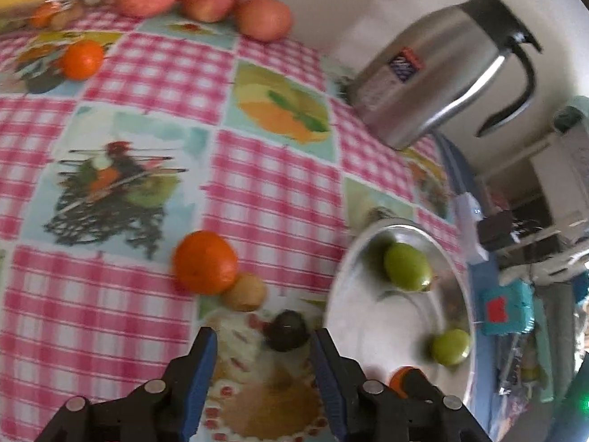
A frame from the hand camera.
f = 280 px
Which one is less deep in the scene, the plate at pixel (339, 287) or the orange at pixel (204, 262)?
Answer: the orange
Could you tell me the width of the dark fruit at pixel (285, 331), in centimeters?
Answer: approx. 2.8 centimeters
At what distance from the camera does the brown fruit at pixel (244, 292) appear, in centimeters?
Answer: approx. 15.5 centimeters
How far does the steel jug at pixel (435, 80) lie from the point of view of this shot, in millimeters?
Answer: approx. 208 millimeters
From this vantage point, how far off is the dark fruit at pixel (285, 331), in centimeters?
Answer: approx. 16.1 centimeters
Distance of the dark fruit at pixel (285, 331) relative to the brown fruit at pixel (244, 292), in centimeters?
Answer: approx. 3.5 centimeters
